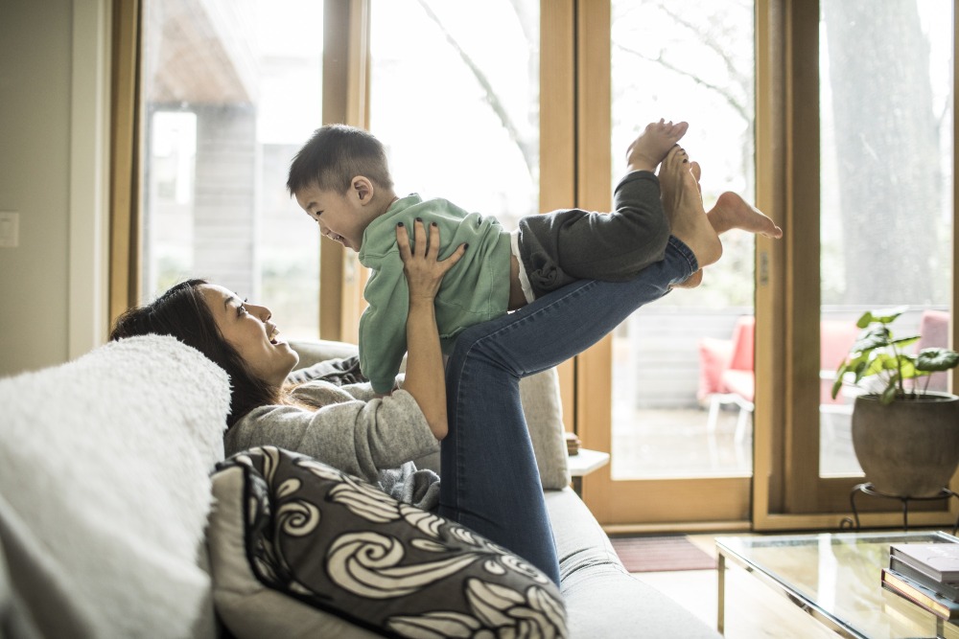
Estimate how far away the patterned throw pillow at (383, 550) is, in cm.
69.7
